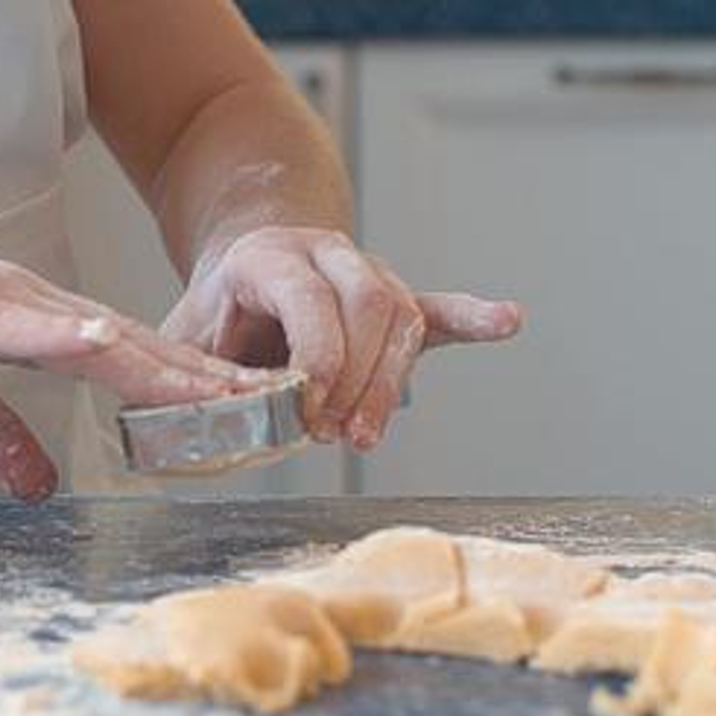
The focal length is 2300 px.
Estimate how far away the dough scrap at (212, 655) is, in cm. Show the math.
Edge pixels: (79, 643), (350, 674)
True size ~ 8.8 cm
Size in pixels = sqrt((350 - 79)**2 + (674 - 643)**2) = 273 px
Distance from the camera = focal length * true size / size in pixels = 2300 * 8.8 / 273 = 74.1 cm
